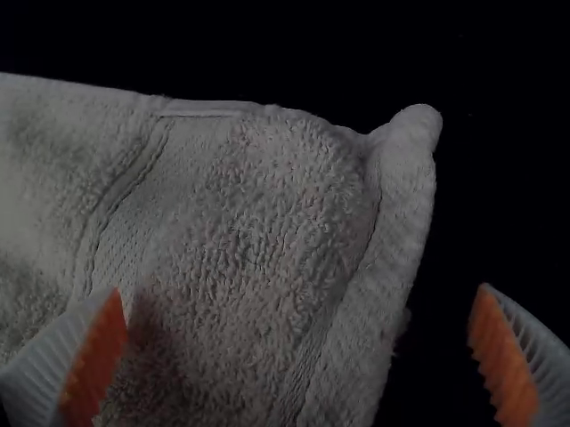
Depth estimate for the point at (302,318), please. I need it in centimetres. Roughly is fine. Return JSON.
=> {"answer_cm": 12}
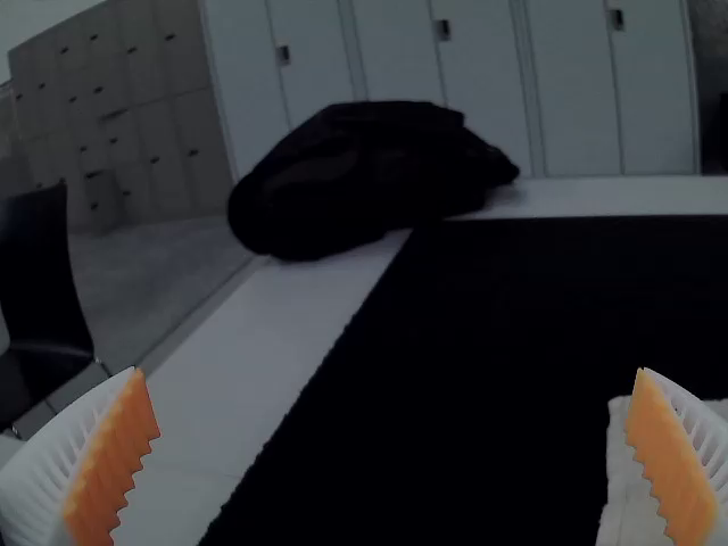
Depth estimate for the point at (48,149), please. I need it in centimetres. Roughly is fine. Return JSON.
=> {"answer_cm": 432}
